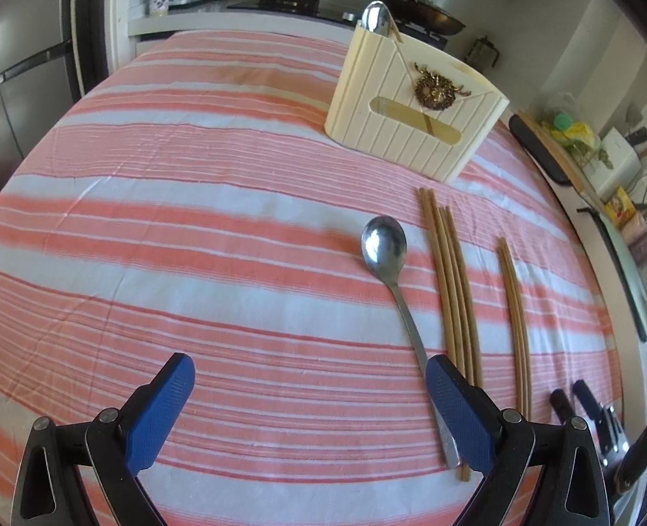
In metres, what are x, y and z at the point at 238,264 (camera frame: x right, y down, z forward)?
(-0.053, 0.001, 0.167)

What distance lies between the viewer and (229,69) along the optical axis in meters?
0.316

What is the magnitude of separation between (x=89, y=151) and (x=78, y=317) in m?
0.176

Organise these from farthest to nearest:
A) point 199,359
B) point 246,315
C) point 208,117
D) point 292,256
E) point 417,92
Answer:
1. point 208,117
2. point 417,92
3. point 292,256
4. point 246,315
5. point 199,359

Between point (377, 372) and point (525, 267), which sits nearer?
point (377, 372)

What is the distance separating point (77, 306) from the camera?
119mm

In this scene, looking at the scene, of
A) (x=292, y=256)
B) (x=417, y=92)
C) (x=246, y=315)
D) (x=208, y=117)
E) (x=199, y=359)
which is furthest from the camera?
(x=208, y=117)

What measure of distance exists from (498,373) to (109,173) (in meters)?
0.360

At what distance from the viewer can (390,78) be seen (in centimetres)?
19.9

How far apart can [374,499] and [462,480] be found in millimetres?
67

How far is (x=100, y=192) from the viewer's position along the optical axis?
16.4 centimetres

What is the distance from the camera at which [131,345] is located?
4.78 inches

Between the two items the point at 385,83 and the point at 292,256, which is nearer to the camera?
the point at 292,256

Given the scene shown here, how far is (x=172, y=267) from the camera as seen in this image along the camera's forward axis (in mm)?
153

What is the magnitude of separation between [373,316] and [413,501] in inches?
4.89

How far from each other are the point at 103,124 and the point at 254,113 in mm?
175

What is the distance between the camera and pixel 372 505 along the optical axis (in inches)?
4.23

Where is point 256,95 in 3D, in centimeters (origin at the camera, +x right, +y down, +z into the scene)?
(-7.7, -20.1, 28.2)

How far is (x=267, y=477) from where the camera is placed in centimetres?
10.6

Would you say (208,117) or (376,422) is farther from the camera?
(208,117)

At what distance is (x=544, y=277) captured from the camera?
26.2cm

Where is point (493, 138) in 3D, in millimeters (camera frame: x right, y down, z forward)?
(351, -259, 453)

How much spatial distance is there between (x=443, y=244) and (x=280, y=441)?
0.641ft
